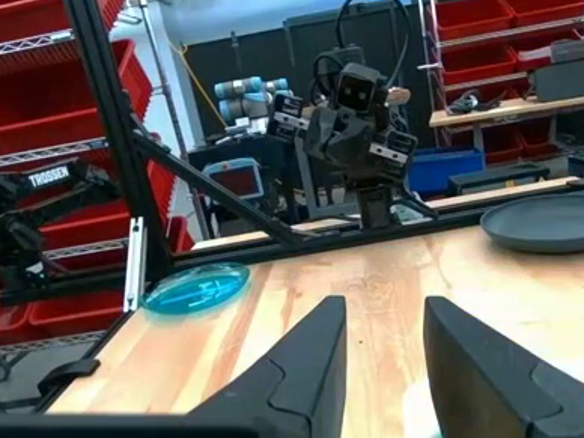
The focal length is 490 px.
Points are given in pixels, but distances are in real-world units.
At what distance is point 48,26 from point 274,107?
138.9 cm

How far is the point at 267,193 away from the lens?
3.20 meters

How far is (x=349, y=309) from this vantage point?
56.6 centimetres

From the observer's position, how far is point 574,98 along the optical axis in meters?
2.99

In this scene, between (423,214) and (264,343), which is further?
(423,214)

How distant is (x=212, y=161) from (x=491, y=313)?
9.083 ft

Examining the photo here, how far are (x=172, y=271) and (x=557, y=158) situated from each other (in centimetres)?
320.1

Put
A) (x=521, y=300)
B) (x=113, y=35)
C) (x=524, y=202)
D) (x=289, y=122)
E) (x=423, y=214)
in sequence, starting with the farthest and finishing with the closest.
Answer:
(x=113, y=35), (x=423, y=214), (x=524, y=202), (x=289, y=122), (x=521, y=300)

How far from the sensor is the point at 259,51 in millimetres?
4802

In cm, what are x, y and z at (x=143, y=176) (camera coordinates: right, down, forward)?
(-22.9, -6.6, 79.4)

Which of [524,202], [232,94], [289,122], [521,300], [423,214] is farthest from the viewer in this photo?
[232,94]

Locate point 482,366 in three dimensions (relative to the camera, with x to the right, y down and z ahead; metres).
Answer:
(0.029, 0.022, 0.071)

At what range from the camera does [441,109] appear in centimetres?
375.8

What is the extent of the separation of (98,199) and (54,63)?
3.725ft

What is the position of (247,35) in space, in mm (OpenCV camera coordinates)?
(-414, -1767, 4809)

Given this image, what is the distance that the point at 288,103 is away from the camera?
614 mm

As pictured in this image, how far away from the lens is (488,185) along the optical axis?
252.5 centimetres

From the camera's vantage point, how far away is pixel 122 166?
785mm

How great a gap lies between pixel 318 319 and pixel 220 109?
3.25m

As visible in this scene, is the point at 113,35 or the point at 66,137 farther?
the point at 113,35

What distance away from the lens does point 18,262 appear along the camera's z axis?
0.87 metres

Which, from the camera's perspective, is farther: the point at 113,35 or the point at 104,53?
the point at 113,35

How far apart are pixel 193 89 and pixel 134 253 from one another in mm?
4255
